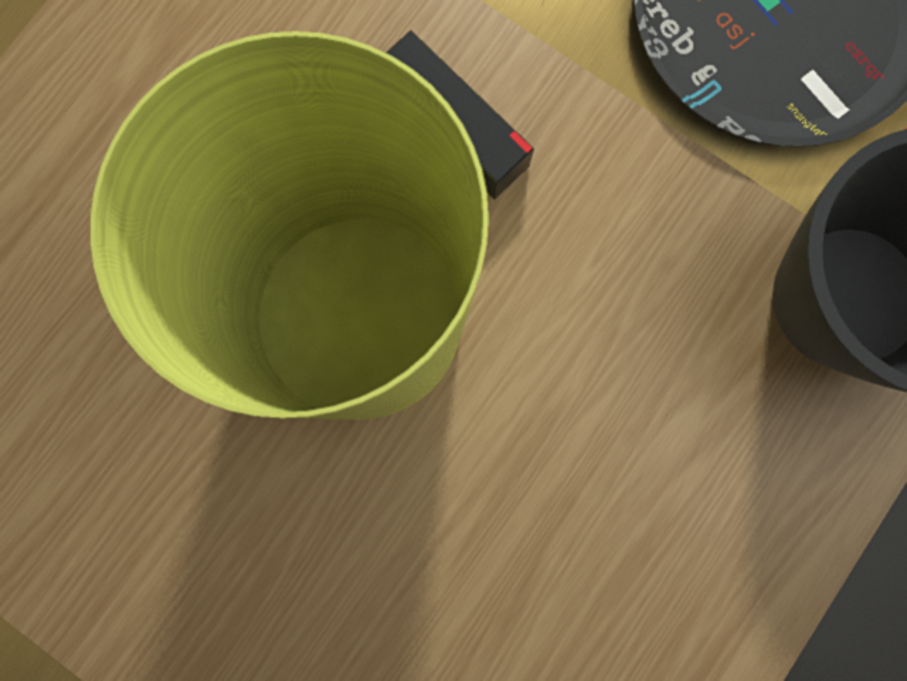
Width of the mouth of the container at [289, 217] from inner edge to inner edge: 9.3 centimeters
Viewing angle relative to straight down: 8 degrees
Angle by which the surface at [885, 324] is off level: 0 degrees
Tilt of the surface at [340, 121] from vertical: 2 degrees
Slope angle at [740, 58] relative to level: 0 degrees
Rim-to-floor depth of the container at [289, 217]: 14.2 centimeters
